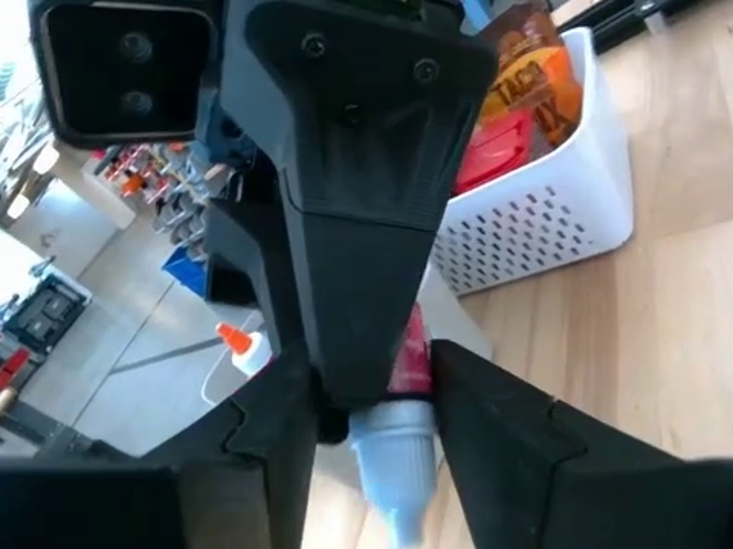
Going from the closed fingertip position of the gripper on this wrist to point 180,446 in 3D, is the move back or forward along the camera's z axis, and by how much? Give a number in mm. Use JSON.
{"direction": "back", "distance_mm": 49}

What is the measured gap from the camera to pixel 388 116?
0.114m

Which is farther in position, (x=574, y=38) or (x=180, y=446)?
(x=574, y=38)

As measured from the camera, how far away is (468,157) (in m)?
0.329

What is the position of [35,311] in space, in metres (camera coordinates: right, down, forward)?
(-3.219, 0.363, 4.565)

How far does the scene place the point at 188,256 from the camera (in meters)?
3.523

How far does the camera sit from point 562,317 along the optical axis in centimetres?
30.3

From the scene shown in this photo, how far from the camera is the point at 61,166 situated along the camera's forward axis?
4.705m

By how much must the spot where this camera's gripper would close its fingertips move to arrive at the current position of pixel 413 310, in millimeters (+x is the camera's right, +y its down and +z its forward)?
(8, -12, 1)

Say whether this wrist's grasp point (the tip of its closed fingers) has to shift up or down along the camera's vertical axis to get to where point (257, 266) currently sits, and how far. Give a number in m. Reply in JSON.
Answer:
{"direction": "up", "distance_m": 0.022}

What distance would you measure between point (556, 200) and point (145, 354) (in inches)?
168.60

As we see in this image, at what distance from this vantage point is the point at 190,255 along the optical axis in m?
3.504

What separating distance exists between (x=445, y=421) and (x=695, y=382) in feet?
0.619

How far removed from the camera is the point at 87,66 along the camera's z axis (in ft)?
0.442

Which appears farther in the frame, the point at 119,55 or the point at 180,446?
the point at 119,55

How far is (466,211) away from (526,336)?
8.6 cm

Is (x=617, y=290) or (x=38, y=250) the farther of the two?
(x=38, y=250)

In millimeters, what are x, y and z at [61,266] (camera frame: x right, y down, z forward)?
(-3058, -85, 4735)

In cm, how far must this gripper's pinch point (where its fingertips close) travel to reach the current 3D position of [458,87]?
6.6

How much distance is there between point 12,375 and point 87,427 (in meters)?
1.337

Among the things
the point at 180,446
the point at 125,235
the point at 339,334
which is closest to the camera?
the point at 180,446

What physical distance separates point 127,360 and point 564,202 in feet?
15.169

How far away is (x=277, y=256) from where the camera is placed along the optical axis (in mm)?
136

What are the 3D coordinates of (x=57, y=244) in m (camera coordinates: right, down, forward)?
(-3.097, -0.299, 4.721)

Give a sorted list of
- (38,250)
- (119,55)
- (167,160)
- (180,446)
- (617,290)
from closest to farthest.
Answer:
(180,446)
(119,55)
(617,290)
(167,160)
(38,250)

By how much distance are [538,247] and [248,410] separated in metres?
0.279

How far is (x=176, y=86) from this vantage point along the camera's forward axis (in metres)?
0.152
